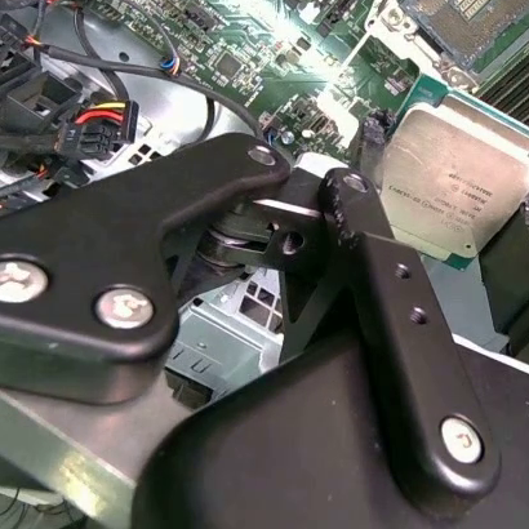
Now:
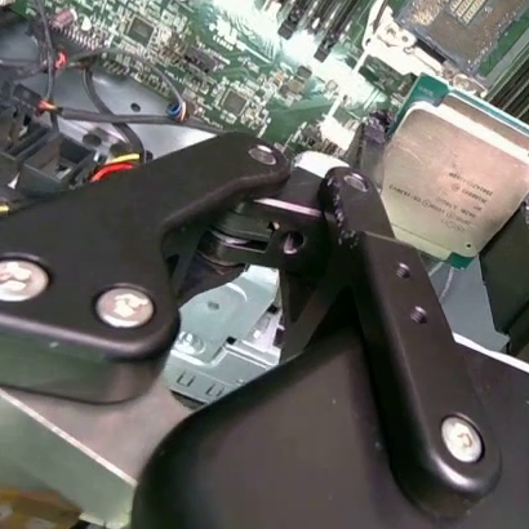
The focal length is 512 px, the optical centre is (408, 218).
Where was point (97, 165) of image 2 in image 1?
[81, 108]
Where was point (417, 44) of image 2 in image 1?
[418, 32]
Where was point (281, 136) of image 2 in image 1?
[271, 105]
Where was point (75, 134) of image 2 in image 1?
[58, 75]
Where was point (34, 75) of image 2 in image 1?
[23, 7]
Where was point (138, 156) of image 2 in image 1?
[124, 106]
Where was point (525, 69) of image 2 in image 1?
[517, 70]
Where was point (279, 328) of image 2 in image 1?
[246, 295]
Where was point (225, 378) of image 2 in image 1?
[186, 340]
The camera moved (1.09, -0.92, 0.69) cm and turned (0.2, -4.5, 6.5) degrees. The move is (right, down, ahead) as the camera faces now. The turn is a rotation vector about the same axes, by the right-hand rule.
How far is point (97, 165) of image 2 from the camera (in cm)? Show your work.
In image 1: (81, 108)
Lens distortion: small
With the camera's turn undone = (81, 108) rotated by (-0.2, 4.5, -6.5) degrees = (126, 149)
Disparity in x = 126 − 97 = 29 px
Pixels from centre = 126 − 408 = -282 px
Depth = (focal length × move right − pixels from centre × move ahead) ÷ disparity = (512 × 1.09 − (-282) × 0.69) ÷ 29 = (558.08 − (-194.58)) ÷ 29 = 752.66 ÷ 29 = 26.0 cm
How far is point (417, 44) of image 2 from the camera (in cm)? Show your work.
In image 1: (418, 32)
Lens distortion: small
With the camera's turn undone = (418, 32) rotated by (-0.2, 4.5, -6.5) degrees = (437, 31)
Disparity in x = 437 − 417 = 20 px
Pixels from centre = 437 − 408 = 29 px
Depth = (focal length × move right − pixels from centre × move ahead) ÷ disparity = (512 × 1.09 − 29 × 0.69) ÷ 20 = (558.08 − 20.01) ÷ 20 = 538.07 ÷ 20 = 26.9 cm
